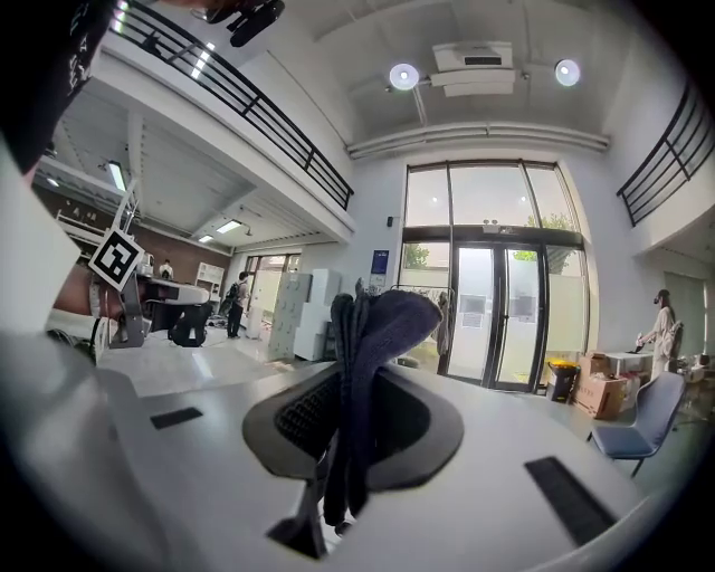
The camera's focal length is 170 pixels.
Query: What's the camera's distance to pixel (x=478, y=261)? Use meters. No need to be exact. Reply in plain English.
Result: Depth: 2.5 m.
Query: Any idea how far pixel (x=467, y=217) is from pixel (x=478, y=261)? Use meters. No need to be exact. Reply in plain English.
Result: They're about 0.9 m apart.
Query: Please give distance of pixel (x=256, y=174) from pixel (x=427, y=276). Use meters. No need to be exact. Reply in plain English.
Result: Looks like 2.9 m.
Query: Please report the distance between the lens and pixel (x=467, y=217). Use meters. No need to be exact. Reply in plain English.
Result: Roughly 2.7 m from the viewpoint.
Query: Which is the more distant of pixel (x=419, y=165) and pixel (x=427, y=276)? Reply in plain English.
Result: The more distant is pixel (x=419, y=165).
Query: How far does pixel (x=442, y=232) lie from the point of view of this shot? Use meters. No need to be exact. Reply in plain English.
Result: The depth is 2.8 m.
